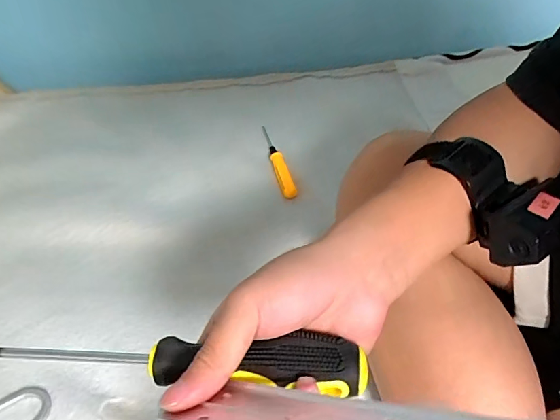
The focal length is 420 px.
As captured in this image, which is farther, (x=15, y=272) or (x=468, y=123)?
(x=15, y=272)

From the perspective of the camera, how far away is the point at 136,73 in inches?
23.37

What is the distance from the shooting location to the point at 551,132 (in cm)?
29.2

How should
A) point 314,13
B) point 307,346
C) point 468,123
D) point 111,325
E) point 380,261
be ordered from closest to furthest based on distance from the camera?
point 307,346, point 380,261, point 468,123, point 111,325, point 314,13

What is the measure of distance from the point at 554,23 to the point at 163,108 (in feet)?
1.97

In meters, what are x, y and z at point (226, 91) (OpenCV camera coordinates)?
(-0.076, -0.170, 0.608)

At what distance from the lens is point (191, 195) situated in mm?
494

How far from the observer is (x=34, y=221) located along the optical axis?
0.48 meters

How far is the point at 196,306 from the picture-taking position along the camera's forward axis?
1.331ft

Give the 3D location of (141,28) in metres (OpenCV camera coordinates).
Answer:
(-0.154, -0.203, 0.478)

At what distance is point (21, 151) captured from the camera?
553 millimetres

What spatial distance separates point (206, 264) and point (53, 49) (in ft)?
1.16

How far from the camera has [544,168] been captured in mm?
290

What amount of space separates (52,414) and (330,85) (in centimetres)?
51.3

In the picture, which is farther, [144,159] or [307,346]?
[144,159]

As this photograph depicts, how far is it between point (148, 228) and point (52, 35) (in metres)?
0.27

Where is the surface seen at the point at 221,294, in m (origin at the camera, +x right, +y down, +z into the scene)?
(-0.057, 0.083, 0.414)

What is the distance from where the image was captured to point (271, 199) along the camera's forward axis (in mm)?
495

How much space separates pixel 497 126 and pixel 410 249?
123 millimetres

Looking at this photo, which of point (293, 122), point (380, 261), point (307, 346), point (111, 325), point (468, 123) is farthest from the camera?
point (293, 122)

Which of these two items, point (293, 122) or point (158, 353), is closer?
point (158, 353)

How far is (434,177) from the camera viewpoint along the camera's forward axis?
0.27 m

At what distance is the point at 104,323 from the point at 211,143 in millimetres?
261
